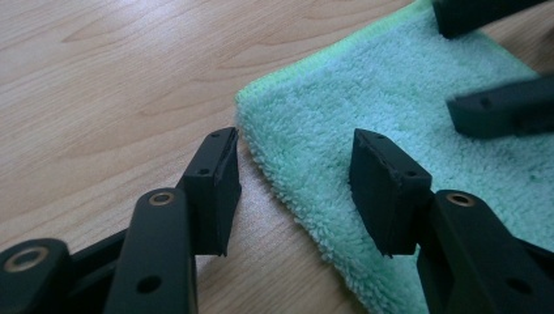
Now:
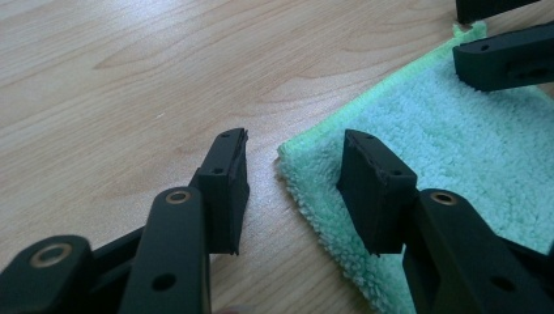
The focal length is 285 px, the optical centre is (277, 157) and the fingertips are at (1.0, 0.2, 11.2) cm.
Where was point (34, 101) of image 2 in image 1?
[5, 72]
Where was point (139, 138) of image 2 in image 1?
[103, 103]
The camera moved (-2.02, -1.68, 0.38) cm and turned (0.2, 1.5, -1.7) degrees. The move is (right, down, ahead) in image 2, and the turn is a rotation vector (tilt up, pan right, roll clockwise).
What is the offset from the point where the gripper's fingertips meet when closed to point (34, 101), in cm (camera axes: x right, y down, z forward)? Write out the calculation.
Match in image 1: (5, 72)
Lens distortion: small
Corrected for the turn = (5, 72) rotated by (-0.2, -1.5, 1.7) degrees = (-7, 63)
Parallax in x = -7 - 34 = -41 px
Pixels from centre = -7 - 277 = -284 px
Depth = (focal length · move right - pixels from centre · move ahead) / parallax = (285 · (-2.02) - (-284) · 0.38) / (-41) = (-575.7 - (-107.92)) / (-41) = -467.78 / (-41) = 11.4 cm
Right of the camera = (x - centre x) · depth / focal length = (34 - 277) · 11.4 / 285 = -9.7 cm
Down from the camera = (y - centre y) · depth / focal length = (101 - 157) · 11.4 / 285 = -2.2 cm
From the fingertips = (right, down, depth) - fingertips = (-9.7, -2.2, 11.4) - (1.0, 0.2, 11.2) = (-10.7, -2.4, 0.2) cm
Is that point where the fingertips would close? no
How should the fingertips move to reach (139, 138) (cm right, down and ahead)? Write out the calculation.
Match in image 1: (103, 103)
Lens distortion: small
Corrected for the turn = (103, 103) rotated by (-0.2, -1.5, 1.7) degrees = (94, 98)
Parallax in x = 94 - 139 = -45 px
Pixels from centre = 94 - 277 = -183 px
Depth = (focal length · move right - pixels from centre · move ahead) / parallax = (285 · (-2.02) - (-183) · 0.38) / (-45) = (-575.7 - (-69.54)) / (-45) = -506.16 / (-45) = 11.2 cm
Right of the camera = (x - centre x) · depth / focal length = (139 - 277) · 11.2 / 285 = -5.4 cm
Down from the camera = (y - centre y) · depth / focal length = (138 - 157) · 11.2 / 285 = -0.7 cm
From the fingertips = (right, down, depth) - fingertips = (-5.4, -0.7, 11.2) - (1.0, 0.2, 11.2) = (-6.4, -0.9, 0.0) cm
Is that point where the fingertips would close? no
